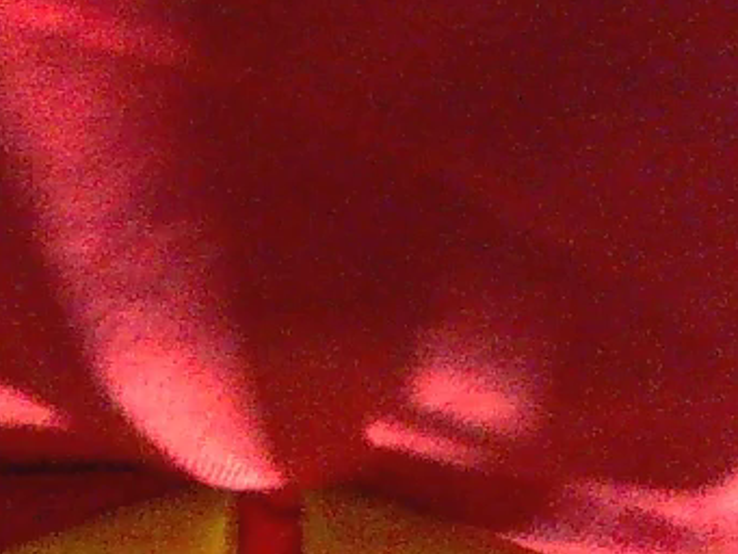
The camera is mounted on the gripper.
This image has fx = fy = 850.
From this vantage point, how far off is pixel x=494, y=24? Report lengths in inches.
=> It's roughly 2.9 inches from the lens.
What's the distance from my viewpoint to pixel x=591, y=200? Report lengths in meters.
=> The camera is 0.082 meters from pixel x=591, y=200.
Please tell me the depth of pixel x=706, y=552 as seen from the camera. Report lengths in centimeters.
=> Close to 9.9 centimeters.
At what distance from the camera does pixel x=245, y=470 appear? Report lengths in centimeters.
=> 8.7 centimeters, roughly.
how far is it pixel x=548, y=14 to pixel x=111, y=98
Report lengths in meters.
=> Somewhere around 0.039 meters.
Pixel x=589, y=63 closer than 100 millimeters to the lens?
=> Yes
